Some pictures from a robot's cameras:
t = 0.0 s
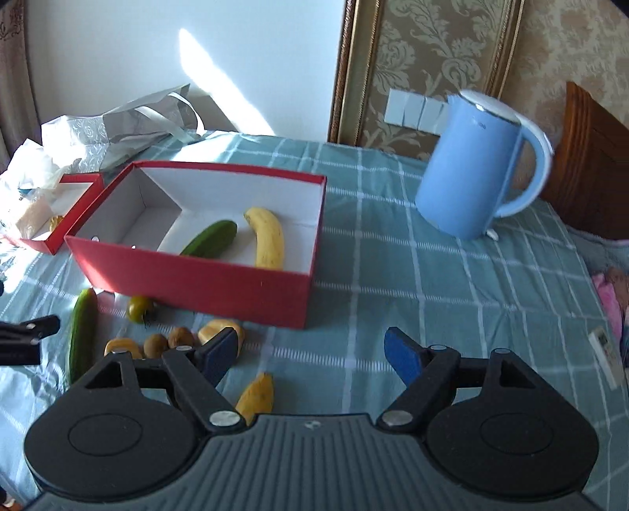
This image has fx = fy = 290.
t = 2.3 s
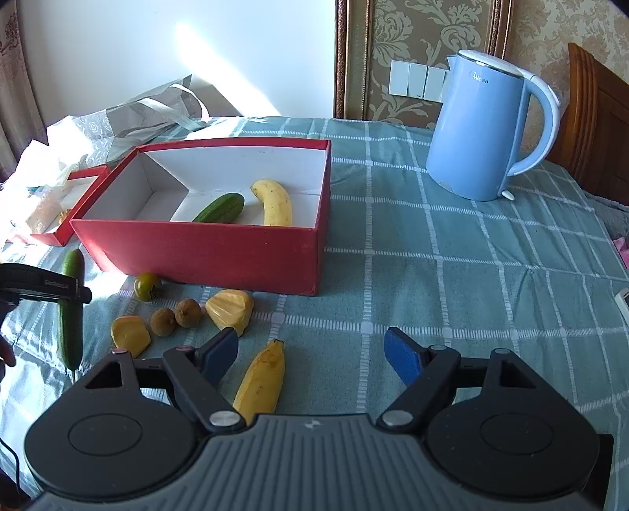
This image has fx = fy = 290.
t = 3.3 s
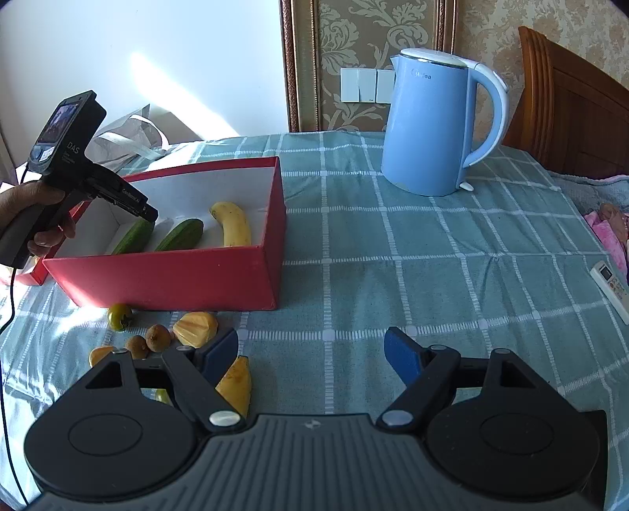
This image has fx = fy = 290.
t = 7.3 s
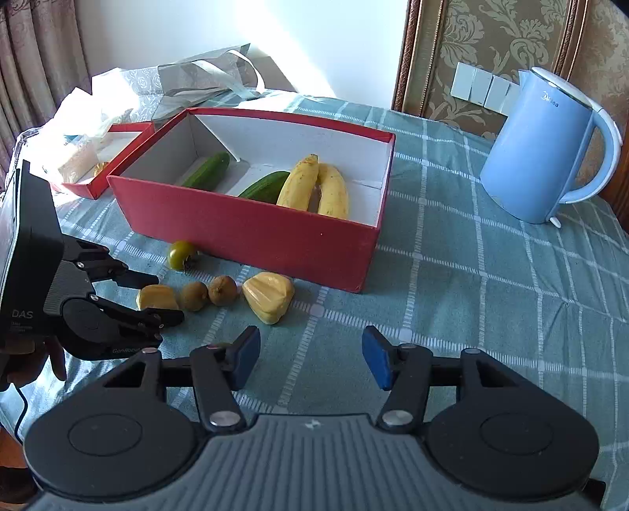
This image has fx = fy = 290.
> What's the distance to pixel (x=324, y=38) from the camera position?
60.7cm.
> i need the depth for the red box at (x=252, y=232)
26.8cm.
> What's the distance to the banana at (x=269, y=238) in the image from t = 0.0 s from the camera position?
37.2cm.
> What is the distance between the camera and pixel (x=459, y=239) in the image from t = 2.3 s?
36.9cm.
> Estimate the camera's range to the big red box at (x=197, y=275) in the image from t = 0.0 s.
27.0cm.
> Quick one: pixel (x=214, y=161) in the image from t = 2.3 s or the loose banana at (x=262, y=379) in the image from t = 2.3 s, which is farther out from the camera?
Pixel (x=214, y=161) in the image from t = 2.3 s.
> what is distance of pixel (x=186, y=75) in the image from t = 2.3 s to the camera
69.2cm.
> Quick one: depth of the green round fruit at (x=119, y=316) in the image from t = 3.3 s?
28.5cm.
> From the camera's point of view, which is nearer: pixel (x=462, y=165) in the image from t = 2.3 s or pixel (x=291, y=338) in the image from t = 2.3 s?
Pixel (x=291, y=338) in the image from t = 2.3 s.
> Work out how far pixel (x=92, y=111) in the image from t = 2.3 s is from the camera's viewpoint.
76.6cm.
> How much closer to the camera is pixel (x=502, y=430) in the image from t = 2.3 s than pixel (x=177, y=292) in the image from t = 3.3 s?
24.6cm.
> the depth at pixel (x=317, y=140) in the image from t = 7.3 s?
36.8cm.
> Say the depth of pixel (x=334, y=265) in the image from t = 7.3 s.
26.9cm.
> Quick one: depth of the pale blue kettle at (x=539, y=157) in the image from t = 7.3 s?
31.2cm.
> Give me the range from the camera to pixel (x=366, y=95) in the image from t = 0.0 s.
60.9cm.
